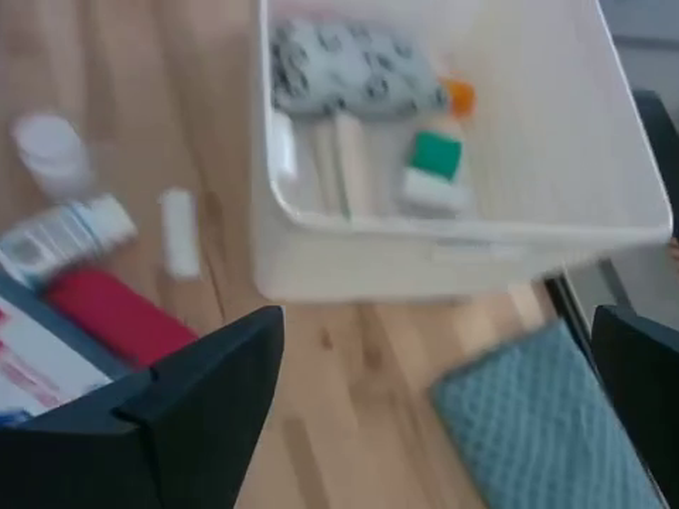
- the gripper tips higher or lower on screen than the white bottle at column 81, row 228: lower
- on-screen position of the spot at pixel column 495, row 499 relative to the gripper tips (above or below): below
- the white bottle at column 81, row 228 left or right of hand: left
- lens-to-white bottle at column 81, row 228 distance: 340 millimeters
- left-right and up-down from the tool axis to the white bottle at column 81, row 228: left 255 millimeters; down 46 millimeters
